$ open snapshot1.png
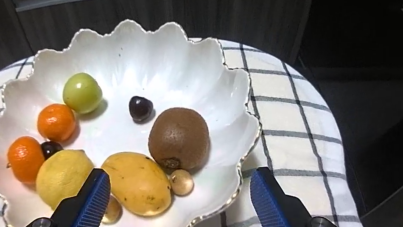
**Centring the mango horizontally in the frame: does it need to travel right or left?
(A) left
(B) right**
(B)

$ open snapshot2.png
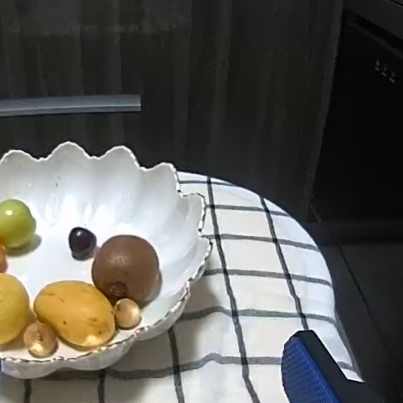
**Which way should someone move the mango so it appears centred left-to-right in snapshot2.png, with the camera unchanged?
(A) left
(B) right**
(B)

